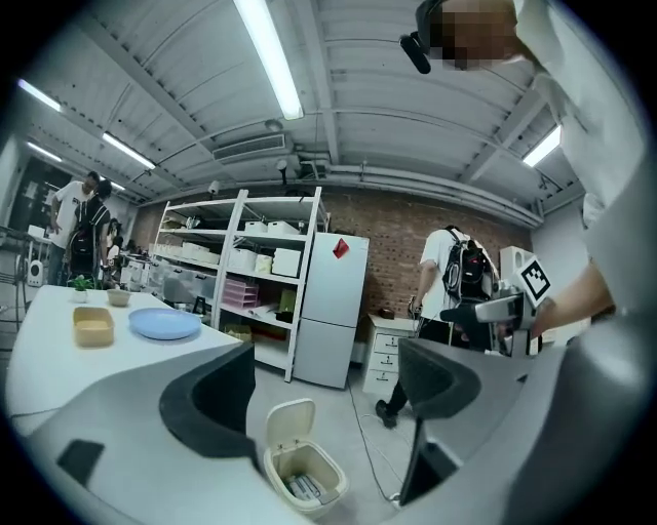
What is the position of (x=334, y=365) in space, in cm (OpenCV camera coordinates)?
(6.9, 94.3, 130.5)

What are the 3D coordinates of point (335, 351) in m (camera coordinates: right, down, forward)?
(0.077, 0.796, 1.323)

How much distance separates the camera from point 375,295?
6.335ft

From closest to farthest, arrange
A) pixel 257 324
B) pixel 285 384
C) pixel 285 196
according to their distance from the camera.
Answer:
1. pixel 285 384
2. pixel 285 196
3. pixel 257 324

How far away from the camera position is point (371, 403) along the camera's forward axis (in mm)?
1104

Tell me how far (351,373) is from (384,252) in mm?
1586

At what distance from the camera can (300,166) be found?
1935 mm

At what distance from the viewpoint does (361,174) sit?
6.113 ft

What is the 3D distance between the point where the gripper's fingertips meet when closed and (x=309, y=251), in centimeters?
134.8

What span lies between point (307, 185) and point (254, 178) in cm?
95.1

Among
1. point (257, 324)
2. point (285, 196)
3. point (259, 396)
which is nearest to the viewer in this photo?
point (259, 396)

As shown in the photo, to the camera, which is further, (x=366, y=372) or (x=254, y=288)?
(x=254, y=288)

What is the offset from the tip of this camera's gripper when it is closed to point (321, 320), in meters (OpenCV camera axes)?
(-0.054, 0.455, 1.267)

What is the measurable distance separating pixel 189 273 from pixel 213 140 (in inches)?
81.44

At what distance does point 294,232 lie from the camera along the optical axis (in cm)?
167.6

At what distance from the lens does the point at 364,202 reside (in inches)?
83.78

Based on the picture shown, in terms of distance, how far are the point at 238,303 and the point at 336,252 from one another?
1.142m

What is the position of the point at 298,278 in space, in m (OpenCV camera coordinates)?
(-0.278, 0.128, 1.487)

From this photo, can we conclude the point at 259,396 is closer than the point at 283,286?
Yes

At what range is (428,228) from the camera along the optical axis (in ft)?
6.382

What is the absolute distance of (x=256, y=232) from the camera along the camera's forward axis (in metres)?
1.590

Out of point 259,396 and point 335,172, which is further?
point 335,172

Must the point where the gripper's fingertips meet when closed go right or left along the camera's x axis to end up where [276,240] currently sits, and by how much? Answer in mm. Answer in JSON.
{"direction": "left", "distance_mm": 544}

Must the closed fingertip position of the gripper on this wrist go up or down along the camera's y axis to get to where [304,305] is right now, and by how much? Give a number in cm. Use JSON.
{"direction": "down", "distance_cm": 32.1}

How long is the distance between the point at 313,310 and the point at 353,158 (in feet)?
7.134

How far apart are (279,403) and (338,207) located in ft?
7.763

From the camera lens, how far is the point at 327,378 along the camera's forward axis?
1.292 metres
